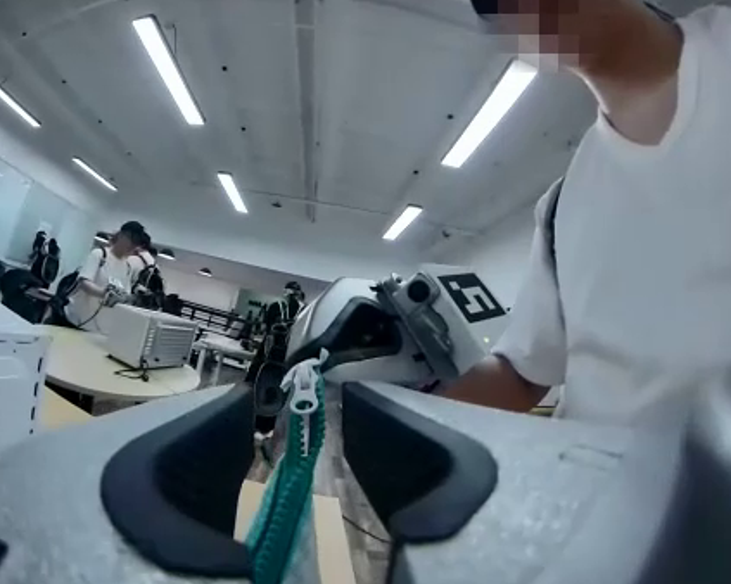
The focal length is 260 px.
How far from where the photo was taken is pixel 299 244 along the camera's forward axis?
544.8 centimetres

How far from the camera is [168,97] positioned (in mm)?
2308

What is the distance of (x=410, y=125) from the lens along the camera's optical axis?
2717 mm

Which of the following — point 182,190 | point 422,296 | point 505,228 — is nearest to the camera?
point 422,296

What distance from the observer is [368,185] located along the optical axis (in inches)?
159.90

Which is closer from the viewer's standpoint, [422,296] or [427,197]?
[422,296]

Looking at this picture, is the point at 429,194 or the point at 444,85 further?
the point at 429,194

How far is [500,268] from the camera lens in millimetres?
3807

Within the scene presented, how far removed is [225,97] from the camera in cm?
245.3

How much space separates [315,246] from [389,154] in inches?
110.73

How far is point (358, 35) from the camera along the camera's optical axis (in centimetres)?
168.1

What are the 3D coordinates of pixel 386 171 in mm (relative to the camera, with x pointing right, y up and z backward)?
(358, 1746, -3639)

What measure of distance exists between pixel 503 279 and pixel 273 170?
403.0 cm

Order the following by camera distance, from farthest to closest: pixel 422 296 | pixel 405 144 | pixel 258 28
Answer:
pixel 405 144 > pixel 258 28 > pixel 422 296

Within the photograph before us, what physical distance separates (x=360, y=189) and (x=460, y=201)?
1.626m

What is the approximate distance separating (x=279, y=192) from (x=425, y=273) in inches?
203.44

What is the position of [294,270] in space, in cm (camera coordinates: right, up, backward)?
(-148.3, 44.6, -534.7)

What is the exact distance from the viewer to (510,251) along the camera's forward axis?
3692mm

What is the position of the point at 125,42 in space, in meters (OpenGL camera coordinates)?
(-2.622, 2.921, -1.335)

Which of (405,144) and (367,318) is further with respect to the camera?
(405,144)

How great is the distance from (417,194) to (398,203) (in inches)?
17.06

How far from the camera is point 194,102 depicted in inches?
66.26

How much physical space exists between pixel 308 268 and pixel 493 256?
11.470 ft
